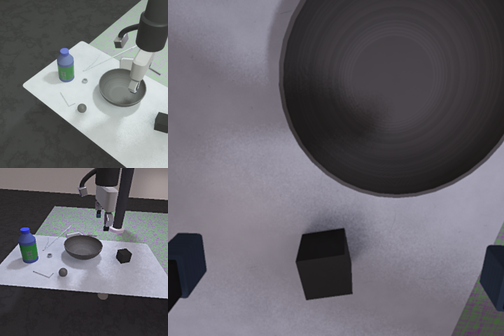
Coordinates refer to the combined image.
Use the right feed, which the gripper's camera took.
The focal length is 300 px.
### In terms of distance from the camera, does point column 330, row 238 exceed the bowl seen at column 403, row 88? (Y/N)
Y

### Need depth of point column 229, row 226 from the camera. (Unit: m)
Approximately 0.301 meters.

### What depth does the camera see the block seen at column 325, row 264 at (m)?
I'd say 0.261 meters.

